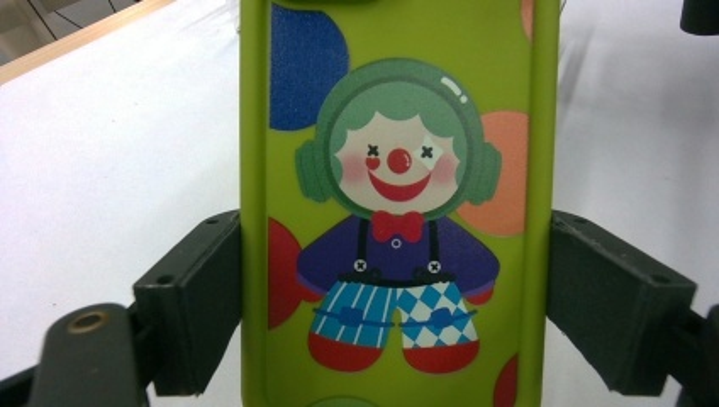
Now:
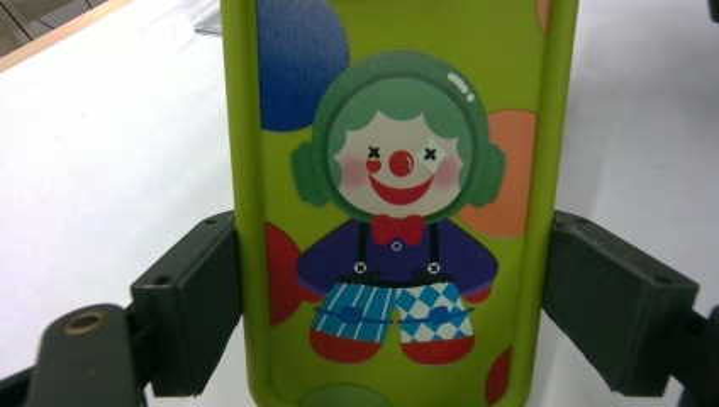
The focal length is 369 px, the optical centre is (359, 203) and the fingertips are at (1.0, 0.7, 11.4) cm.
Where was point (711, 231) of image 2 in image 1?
[709, 234]
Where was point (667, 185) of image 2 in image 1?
[670, 194]
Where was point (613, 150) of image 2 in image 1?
[621, 161]
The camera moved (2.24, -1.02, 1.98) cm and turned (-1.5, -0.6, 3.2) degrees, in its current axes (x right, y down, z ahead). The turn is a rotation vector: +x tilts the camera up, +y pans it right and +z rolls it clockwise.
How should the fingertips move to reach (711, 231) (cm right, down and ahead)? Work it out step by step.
In image 1: (709, 234)
Lens distortion: small
Without the rotation = (709, 234) rotated by (1.5, 0.6, -3.2) degrees = (717, 205)
Disparity in y = 205 − 231 = -26 px
Pixels from centre = 205 − 203 = 2 px
Depth = (focal length × move down − pixels from centre × move ahead) / disparity = (369 × (-1.02) − 2 × 1.98) / (-26) = (-376.38 − 3.96) / (-26) = -380.34 / (-26) = 14.6 cm
Right of the camera = (x − centre x) × depth / focal length = (711 − 359) × 14.6 / 369 = 13.9 cm
Down from the camera = (y − centre y) × depth / focal length = (231 − 203) × 14.6 / 369 = 1.1 cm
From the fingertips = (right, down, depth) − fingertips = (13.9, 1.1, 14.6) − (1.0, 0.7, 11.4) = (12.9, 0.4, 3.2) cm
Between the fingers? no
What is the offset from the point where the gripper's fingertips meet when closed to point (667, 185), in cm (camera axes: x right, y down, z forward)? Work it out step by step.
In image 1: (670, 194)
Lens distortion: small
Without the rotation = (670, 194) rotated by (1.5, 0.6, -3.2) degrees = (676, 167)
Disparity in y = 167 − 185 = -18 px
Pixels from centre = 167 − 203 = -36 px
Depth = (focal length × move down − pixels from centre × move ahead) / disparity = (369 × (-1.02) − (-36) × 1.98) / (-18) = (-376.38 − (-71.28)) / (-18) = -305.1 / (-18) = 17.0 cm
Right of the camera = (x − centre x) × depth / focal length = (667 − 359) × 17.0 / 369 = 14.2 cm
Down from the camera = (y − centre y) × depth / focal length = (185 − 203) × 17.0 / 369 = -0.8 cm
From the fingertips = (right, down, depth) − fingertips = (14.2, -0.8, 17.0) − (1.0, 0.7, 11.4) = (13.2, -1.5, 5.6) cm
Between the fingers? no
